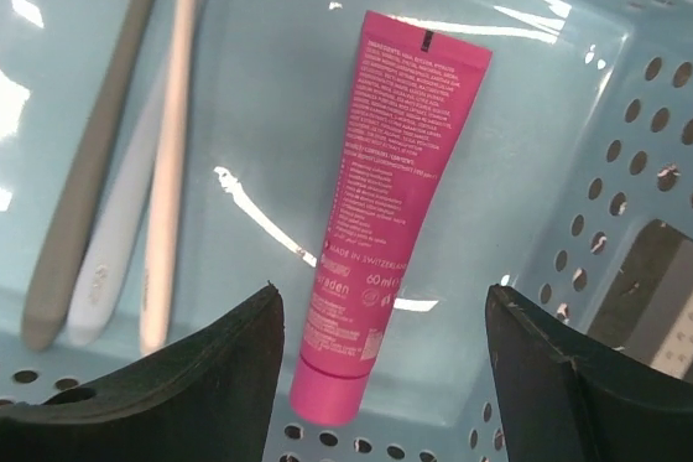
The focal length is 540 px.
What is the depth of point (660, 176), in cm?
16.3
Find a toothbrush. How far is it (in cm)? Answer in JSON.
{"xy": [47, 297], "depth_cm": 20.4}
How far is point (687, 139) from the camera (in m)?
0.156
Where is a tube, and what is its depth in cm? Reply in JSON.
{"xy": [420, 68], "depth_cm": 18.7}
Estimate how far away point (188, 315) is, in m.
0.219
